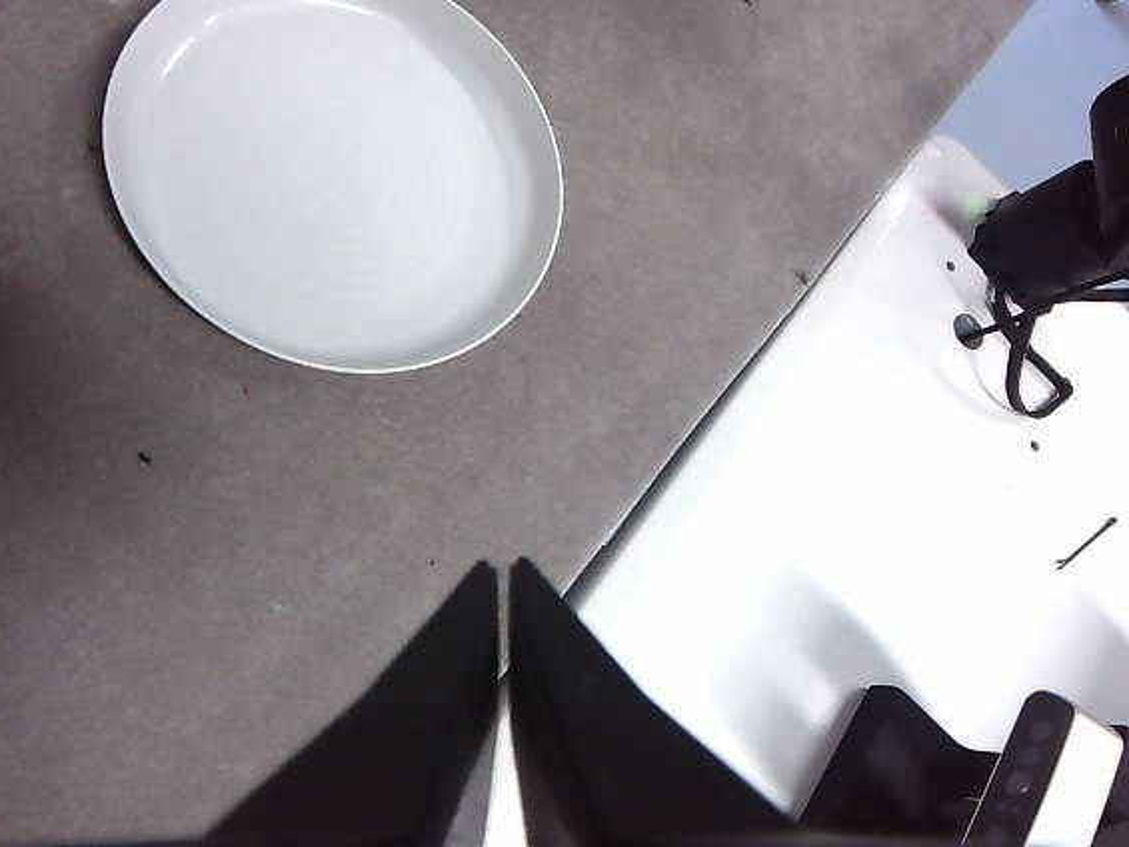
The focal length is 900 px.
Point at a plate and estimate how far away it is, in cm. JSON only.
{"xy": [332, 156], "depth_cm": 38.2}
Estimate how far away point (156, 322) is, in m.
0.340
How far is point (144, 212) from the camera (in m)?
0.341
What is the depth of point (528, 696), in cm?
9.4
